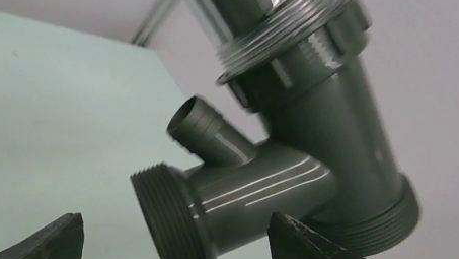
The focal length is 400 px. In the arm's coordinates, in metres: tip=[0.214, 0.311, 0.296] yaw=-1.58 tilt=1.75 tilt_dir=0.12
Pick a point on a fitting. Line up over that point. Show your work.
Fitting: pixel (325, 123)
Going straight down, the gripper lands at: (167, 222)
Gap right in the image ≈ 0.044 m
Gap up in the image ≈ 0.038 m
Image right, in the arm's axes = (cos(yaw), sin(yaw)) = (cos(-1.58), sin(-1.58)) = (-0.009, -1.000)
Image up, in the arm's axes = (-sin(yaw), cos(yaw)) = (1.000, -0.009)
Move = gap right · image right + gap up · image up = 0.044 · (-0.009, -1.000) + 0.038 · (1.000, -0.009) = (0.038, -0.044) m
Goal = tip + move = (0.214, 0.311) + (0.038, -0.044) = (0.252, 0.267) m
Distance to move = √(0.038² + (-0.044)²) = 0.058 m
Lined up before the move (within 0.02 m)? 0.058 ≥ 0.02, so no
